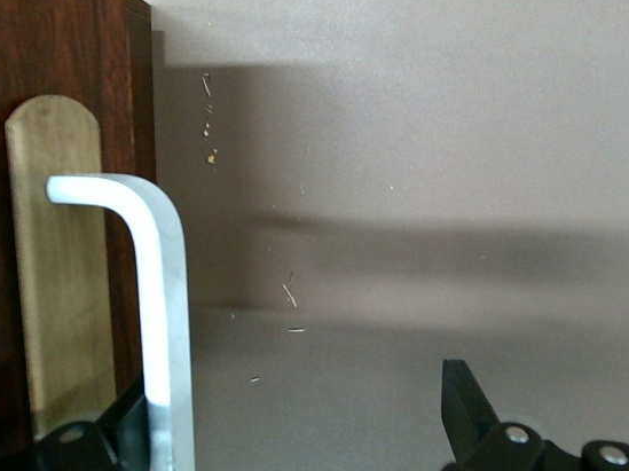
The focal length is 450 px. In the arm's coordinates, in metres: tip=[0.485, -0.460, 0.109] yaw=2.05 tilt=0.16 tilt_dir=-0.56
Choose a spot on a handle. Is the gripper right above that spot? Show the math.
Handle: at (165, 311)
Where the gripper would land: (350, 267)
Error right in the picture ≈ -0.031 m
Error up in the picture ≈ 0.040 m, after correcting for the viewing angle (in raw pixels, the point is below the landing spot)
Picture right, in the arm's axes = (cos(yaw), sin(yaw)) = (cos(2.05), sin(2.05)) = (-0.461, 0.887)
Picture up, in the arm's axes = (-sin(yaw), cos(yaw)) = (-0.887, -0.461)
Move = error right × picture right + error up × picture up = -0.031 × (-0.461, 0.887) + 0.040 × (-0.887, -0.461) = (-0.021, -0.046) m
Goal = tip + move = (0.485, -0.460) + (-0.021, -0.046) = (0.464, -0.506) m
Distance to move = √((-0.021)² + (-0.046)²) = 0.051 m
Lined up (within 0.02 m)? 0.051 ≥ 0.02, so no
